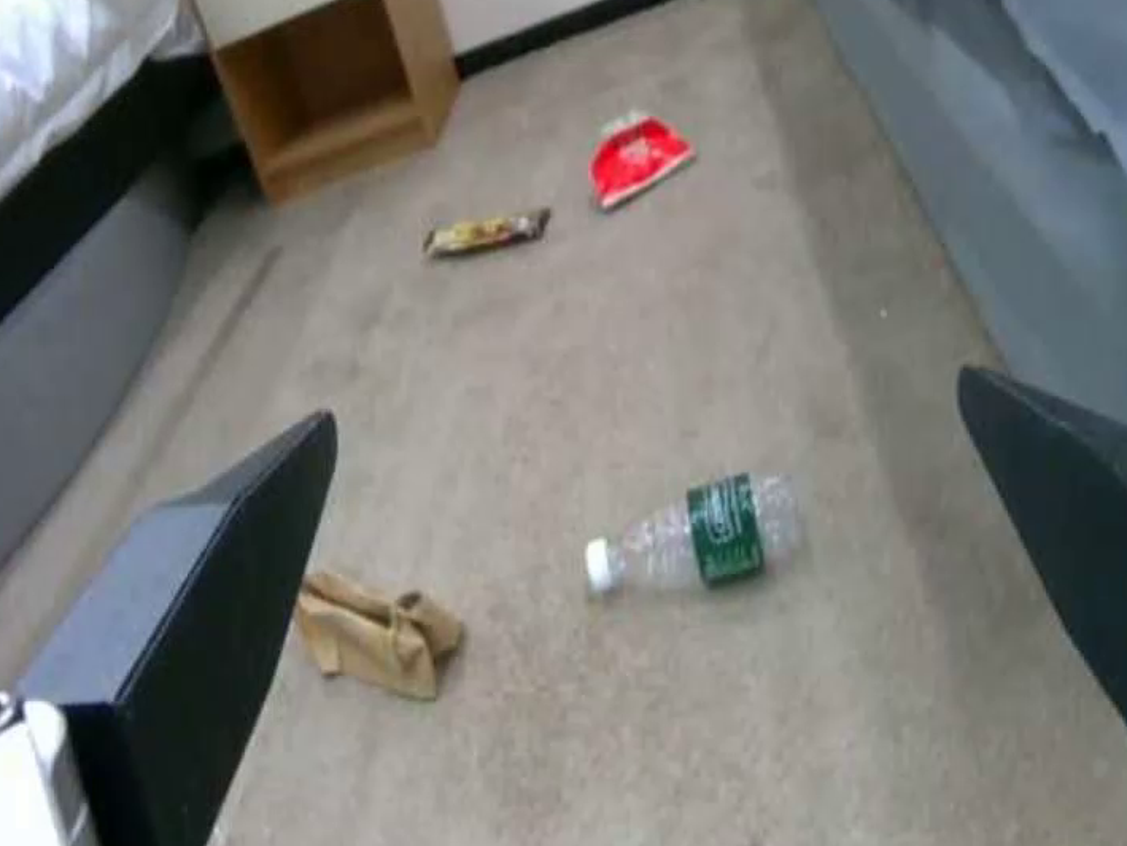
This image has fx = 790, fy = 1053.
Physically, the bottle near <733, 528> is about 186 mm in length.
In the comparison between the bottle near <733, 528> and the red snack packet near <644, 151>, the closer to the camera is the bottle.
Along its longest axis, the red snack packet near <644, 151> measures 141 mm.
